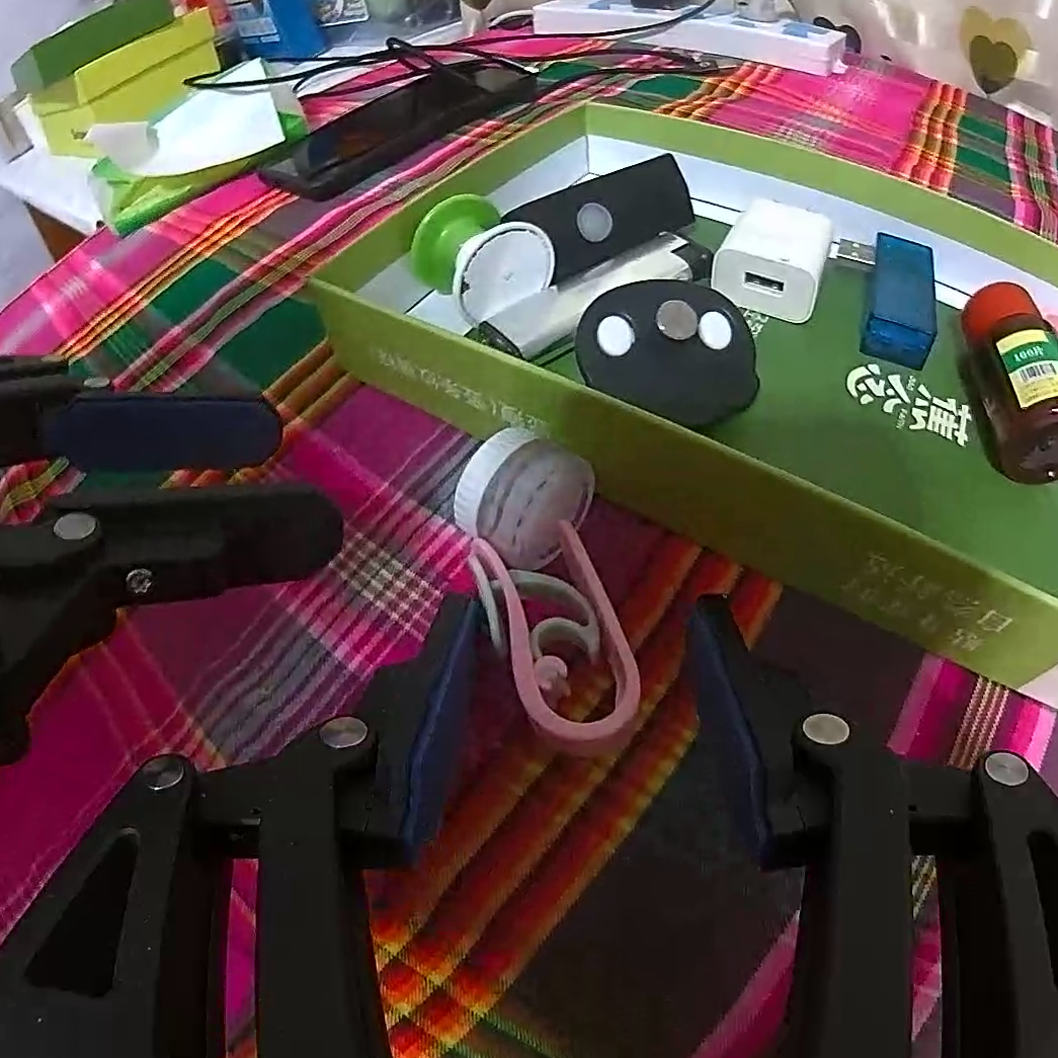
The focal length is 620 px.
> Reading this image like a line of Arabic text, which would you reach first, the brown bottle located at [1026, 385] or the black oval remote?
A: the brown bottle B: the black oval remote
A: the brown bottle
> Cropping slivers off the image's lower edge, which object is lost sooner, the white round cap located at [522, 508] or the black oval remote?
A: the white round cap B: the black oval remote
A: the white round cap
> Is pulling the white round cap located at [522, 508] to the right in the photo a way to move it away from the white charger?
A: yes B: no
B: no
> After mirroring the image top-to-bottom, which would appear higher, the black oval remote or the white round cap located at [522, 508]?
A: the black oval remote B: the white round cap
B: the white round cap
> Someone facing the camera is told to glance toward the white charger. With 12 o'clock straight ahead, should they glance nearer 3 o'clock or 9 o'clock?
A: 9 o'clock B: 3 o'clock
A: 9 o'clock
